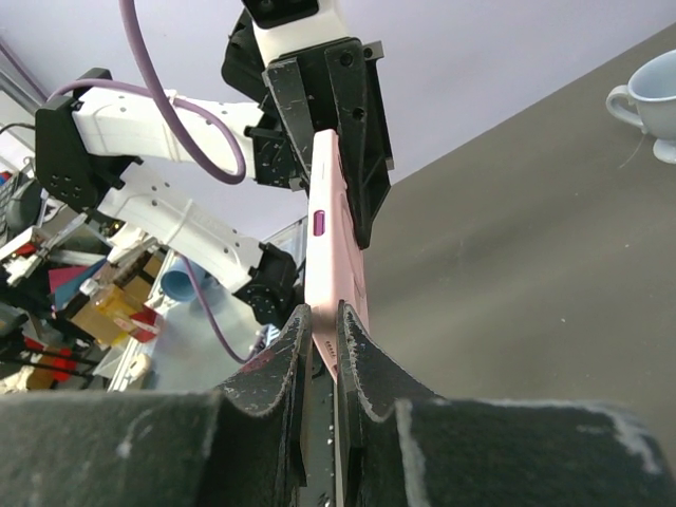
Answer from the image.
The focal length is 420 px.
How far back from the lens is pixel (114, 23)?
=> Depth: 0.649 meters.
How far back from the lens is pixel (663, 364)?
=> Depth: 0.346 meters.
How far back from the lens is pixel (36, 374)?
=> Depth: 3.088 meters.
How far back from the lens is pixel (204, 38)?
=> Depth: 0.668 meters.
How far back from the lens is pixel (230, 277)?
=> Depth: 0.535 meters.
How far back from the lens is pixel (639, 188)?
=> Depth: 0.466 meters.
